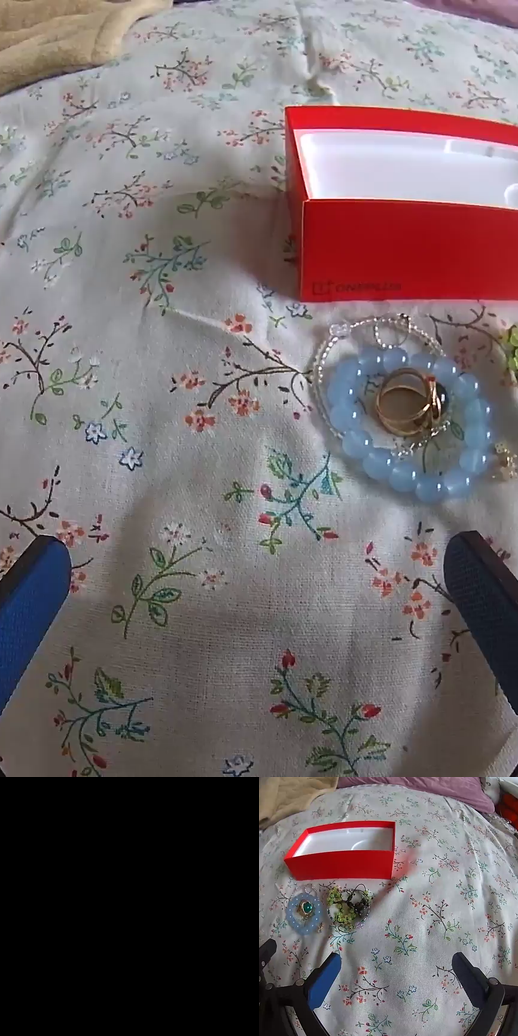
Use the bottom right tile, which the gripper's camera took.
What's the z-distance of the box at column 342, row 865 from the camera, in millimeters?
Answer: 181 millimeters
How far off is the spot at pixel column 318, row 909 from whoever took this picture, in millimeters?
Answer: 181 millimeters
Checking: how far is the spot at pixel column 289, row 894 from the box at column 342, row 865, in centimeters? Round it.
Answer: 12 centimeters
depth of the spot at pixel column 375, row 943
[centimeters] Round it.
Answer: 16 centimeters
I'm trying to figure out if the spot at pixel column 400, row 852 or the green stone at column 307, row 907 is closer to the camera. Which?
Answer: the green stone at column 307, row 907
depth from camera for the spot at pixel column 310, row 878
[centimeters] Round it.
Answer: 20 centimeters
